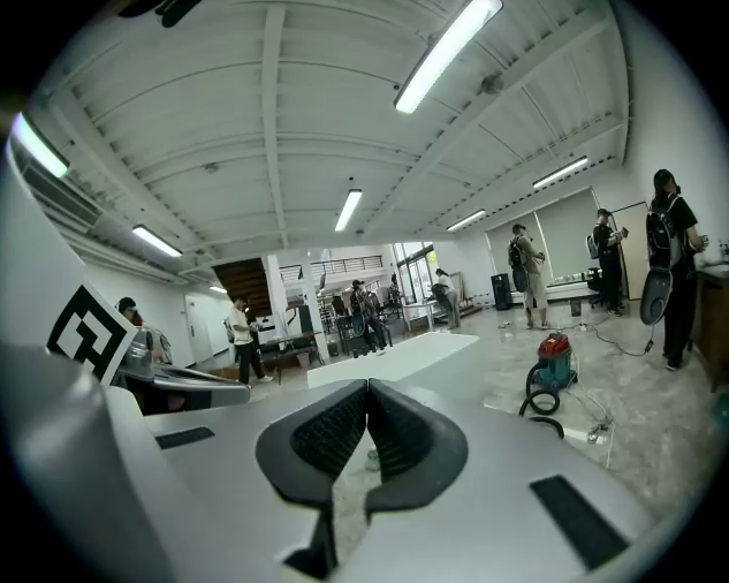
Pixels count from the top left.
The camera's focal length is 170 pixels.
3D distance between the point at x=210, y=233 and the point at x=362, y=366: 355 cm
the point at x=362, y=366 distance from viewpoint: 144 cm
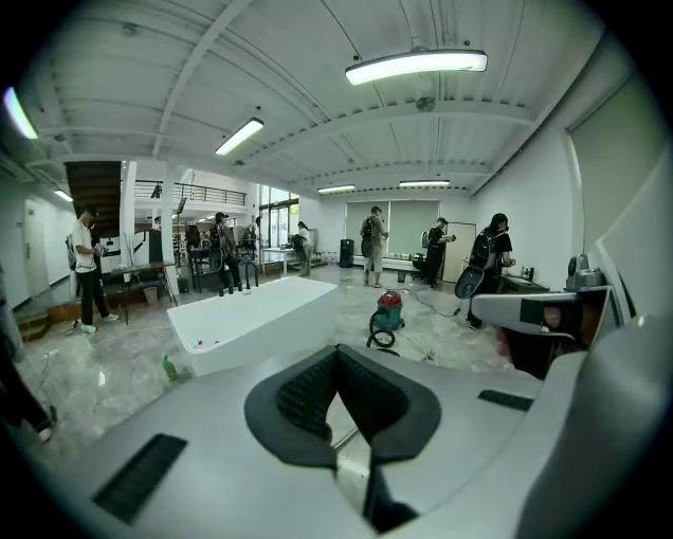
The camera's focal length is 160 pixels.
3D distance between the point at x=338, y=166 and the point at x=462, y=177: 336 cm
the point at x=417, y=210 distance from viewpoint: 469 cm
